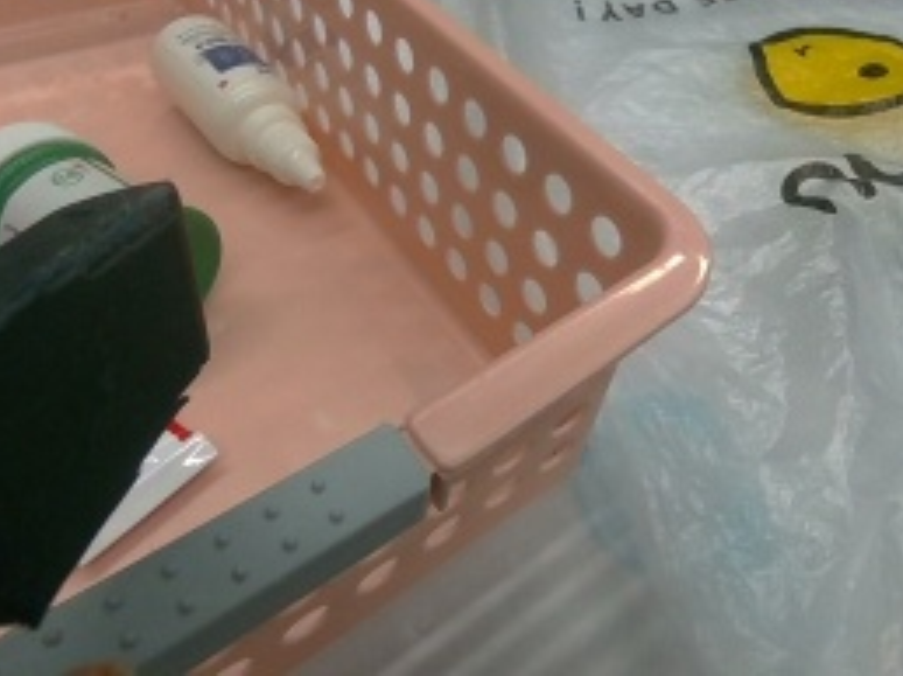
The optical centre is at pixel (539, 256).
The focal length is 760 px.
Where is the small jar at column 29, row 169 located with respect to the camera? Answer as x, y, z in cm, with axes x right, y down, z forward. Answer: (-12.5, -2.1, 18.4)
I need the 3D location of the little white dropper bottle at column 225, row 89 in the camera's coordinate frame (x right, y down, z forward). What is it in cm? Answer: (-9.7, -5.2, 23.4)
